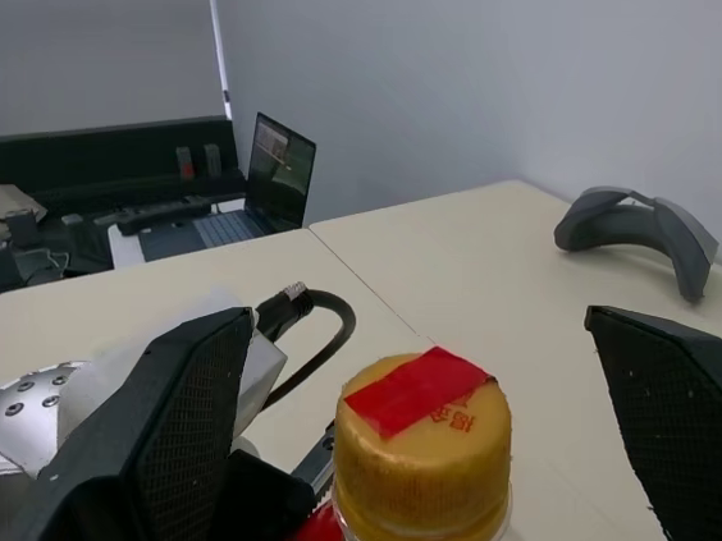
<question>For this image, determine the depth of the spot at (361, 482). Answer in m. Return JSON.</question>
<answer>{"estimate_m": 0.082}</answer>
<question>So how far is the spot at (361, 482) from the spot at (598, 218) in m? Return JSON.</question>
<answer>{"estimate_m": 0.644}</answer>
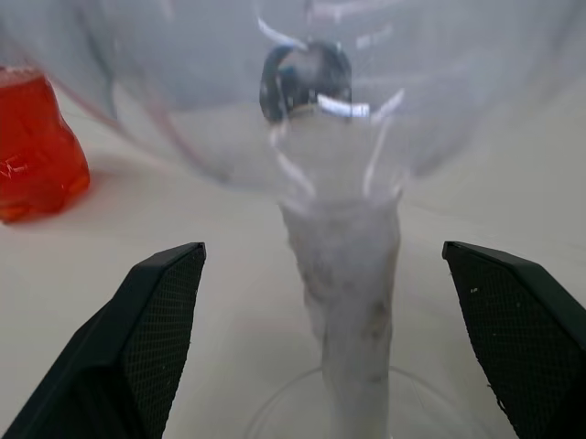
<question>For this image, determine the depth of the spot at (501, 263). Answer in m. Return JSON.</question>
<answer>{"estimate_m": 0.077}</answer>
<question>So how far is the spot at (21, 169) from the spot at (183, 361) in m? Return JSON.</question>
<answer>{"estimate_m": 0.206}</answer>
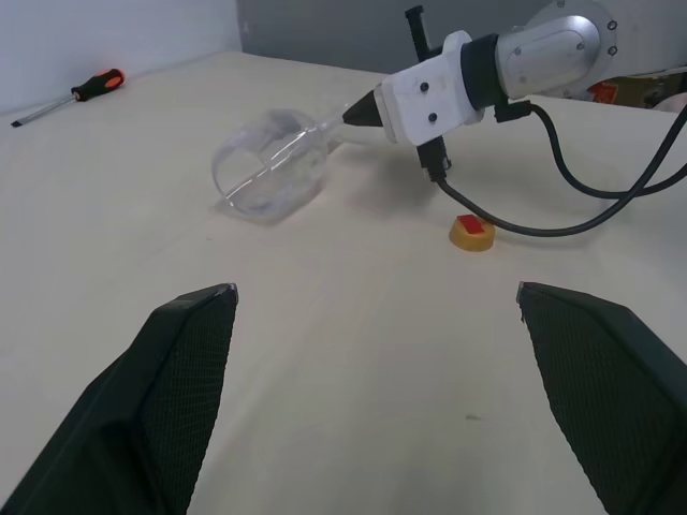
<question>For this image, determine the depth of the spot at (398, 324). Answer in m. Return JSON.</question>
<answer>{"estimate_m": 0.257}</answer>
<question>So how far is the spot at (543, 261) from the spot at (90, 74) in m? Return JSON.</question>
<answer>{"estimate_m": 0.739}</answer>
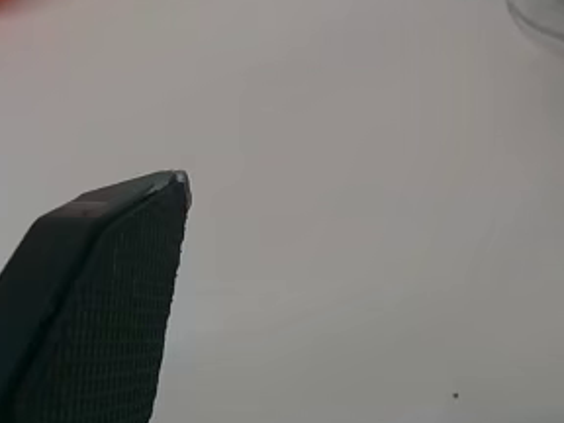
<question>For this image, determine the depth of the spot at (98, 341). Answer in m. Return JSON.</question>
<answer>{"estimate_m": 0.077}</answer>
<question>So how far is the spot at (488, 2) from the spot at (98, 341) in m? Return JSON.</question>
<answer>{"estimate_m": 0.213}</answer>
